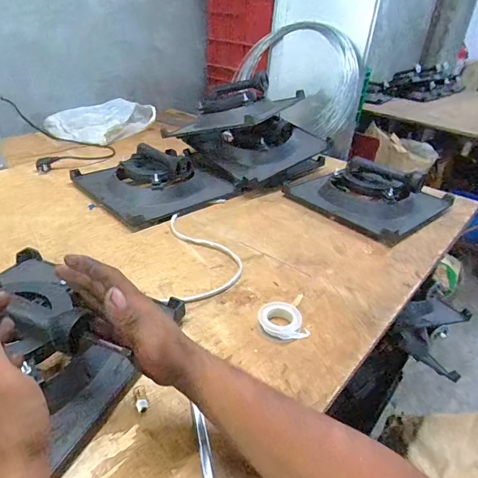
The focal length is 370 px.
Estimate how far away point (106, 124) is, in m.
1.212
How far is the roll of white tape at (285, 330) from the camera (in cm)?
53.2
